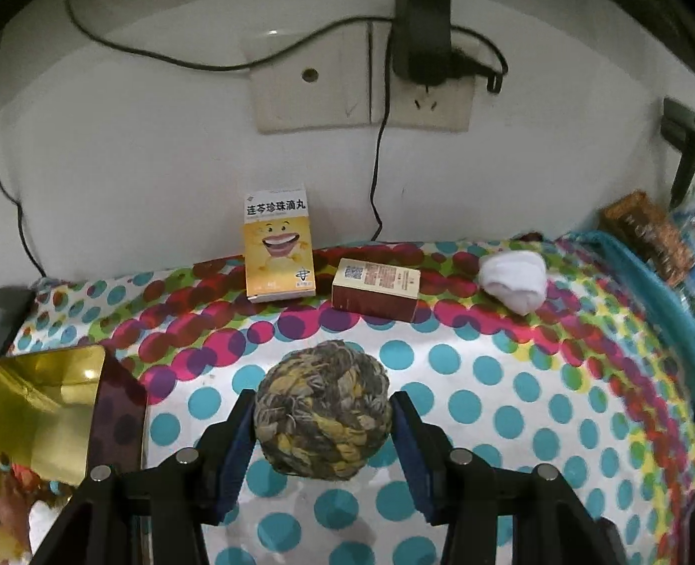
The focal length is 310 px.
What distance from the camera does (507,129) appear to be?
0.734 ft

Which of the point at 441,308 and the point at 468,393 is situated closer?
the point at 468,393

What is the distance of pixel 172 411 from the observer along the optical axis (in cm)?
16.7

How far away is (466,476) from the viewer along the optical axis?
0.064m

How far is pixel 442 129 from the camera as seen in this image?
0.222 metres

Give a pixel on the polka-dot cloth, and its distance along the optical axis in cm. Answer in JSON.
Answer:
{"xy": [503, 419], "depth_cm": 16.8}

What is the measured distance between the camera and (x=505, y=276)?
0.214 m

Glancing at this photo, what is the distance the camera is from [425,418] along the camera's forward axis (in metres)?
0.172

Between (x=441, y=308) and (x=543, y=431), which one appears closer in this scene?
(x=543, y=431)

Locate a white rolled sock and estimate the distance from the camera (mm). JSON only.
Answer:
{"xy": [513, 274], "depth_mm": 212}

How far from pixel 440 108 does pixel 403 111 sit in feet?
0.102

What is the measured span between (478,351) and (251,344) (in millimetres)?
166

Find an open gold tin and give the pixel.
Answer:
(39, 419)

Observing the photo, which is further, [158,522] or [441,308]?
[441,308]

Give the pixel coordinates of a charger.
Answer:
[421, 35]

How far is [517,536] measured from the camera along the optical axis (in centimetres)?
5.1

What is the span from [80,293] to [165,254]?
0.122 m

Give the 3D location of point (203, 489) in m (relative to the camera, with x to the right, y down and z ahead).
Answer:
(-0.036, 0.052, 0.058)

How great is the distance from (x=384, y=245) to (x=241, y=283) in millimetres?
137

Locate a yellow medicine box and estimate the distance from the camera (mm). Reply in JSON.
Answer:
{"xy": [278, 244], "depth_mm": 219}

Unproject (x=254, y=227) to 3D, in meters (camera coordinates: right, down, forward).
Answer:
(-0.069, -0.043, 0.221)

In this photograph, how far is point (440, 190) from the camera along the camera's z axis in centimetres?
26.5
